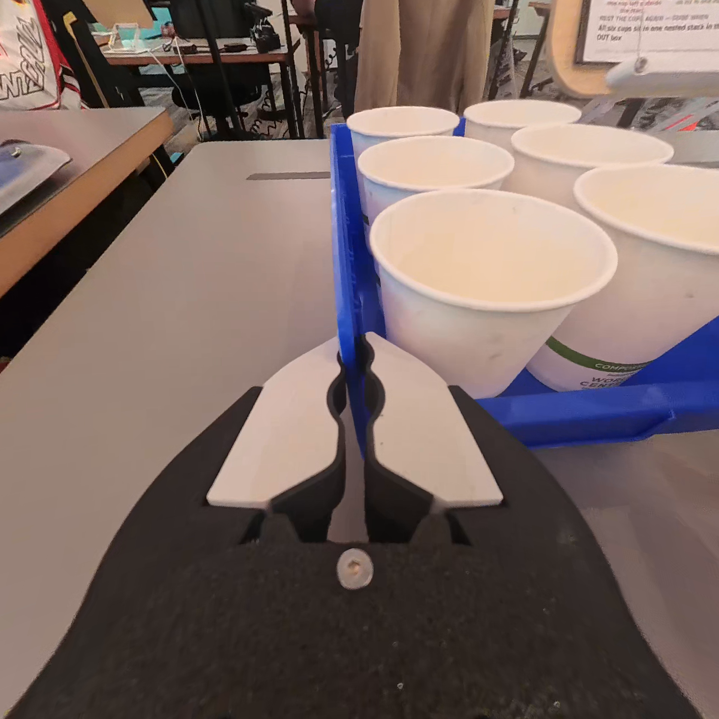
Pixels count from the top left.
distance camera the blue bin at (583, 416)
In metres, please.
0.130 m.
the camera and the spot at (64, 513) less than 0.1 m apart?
No.
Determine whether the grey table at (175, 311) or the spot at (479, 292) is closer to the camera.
The spot at (479, 292).
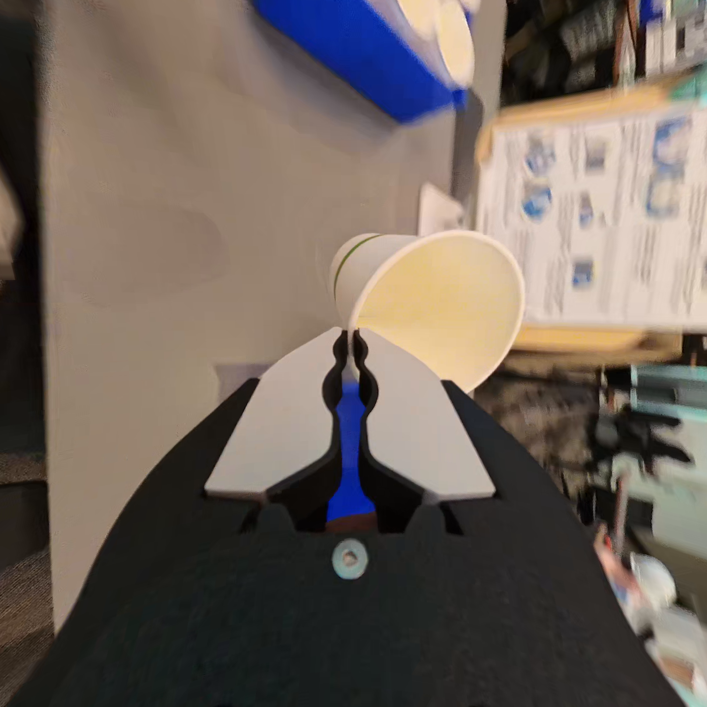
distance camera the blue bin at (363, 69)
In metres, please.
0.385 m.
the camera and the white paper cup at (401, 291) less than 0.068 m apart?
No.
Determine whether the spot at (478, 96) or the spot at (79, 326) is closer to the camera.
The spot at (79, 326).
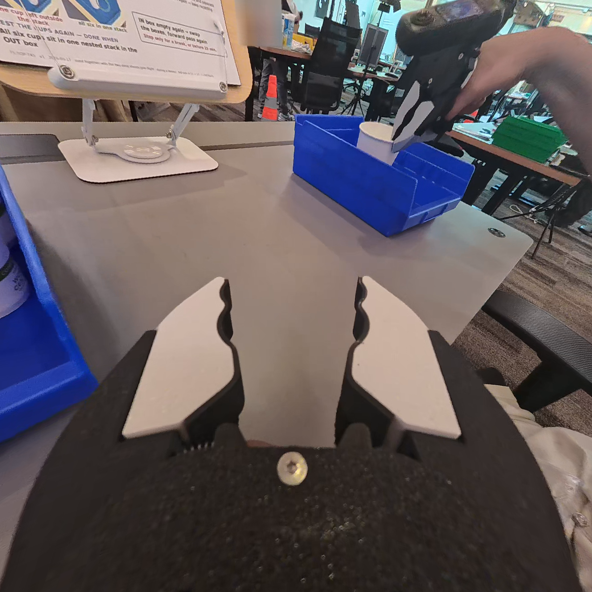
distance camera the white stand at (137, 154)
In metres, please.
0.435 m.
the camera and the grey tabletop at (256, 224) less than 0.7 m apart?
Yes.
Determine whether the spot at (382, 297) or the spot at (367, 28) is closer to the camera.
The spot at (382, 297).
